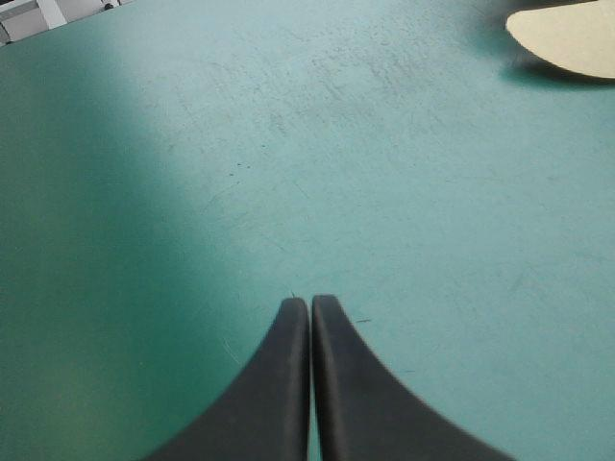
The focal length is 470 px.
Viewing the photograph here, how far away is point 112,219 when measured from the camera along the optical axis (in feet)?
1.30

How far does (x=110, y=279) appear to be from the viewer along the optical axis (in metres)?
0.35

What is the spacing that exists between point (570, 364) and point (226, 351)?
202mm

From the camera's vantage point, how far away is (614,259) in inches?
12.23

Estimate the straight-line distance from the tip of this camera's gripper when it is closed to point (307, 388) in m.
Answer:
0.03

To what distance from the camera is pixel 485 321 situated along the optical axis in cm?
29.4

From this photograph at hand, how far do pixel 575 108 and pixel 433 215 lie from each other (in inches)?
6.83

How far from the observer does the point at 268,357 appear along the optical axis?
87mm

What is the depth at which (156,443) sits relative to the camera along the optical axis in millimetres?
271

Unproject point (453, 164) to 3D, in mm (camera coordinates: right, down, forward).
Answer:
(120, -34, 385)

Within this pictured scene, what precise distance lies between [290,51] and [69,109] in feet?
0.82

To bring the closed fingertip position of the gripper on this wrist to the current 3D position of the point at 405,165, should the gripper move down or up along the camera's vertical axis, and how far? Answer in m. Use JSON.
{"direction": "up", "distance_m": 0.065}

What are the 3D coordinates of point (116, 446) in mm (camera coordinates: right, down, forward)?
(-106, 136, 273)

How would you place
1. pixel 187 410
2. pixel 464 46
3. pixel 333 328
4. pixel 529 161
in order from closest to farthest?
1. pixel 333 328
2. pixel 187 410
3. pixel 529 161
4. pixel 464 46

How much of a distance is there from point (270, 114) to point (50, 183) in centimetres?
21.2

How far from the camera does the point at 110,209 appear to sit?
1.327 ft

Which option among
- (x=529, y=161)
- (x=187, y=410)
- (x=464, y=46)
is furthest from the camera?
(x=464, y=46)

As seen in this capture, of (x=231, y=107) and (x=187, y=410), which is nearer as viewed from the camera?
(x=187, y=410)

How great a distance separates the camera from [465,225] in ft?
1.13

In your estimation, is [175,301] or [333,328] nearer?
[333,328]

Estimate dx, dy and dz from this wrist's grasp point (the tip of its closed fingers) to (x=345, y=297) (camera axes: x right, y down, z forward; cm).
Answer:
(2.6, 2.9, 19.7)

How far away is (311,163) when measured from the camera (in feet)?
1.34

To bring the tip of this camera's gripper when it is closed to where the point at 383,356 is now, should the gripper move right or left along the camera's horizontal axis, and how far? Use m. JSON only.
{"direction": "right", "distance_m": 0.047}

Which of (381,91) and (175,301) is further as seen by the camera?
(381,91)

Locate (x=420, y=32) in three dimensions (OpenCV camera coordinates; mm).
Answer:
(128, -192, 525)

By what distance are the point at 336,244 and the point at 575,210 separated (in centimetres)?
17.0

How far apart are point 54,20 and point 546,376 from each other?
2.50 meters
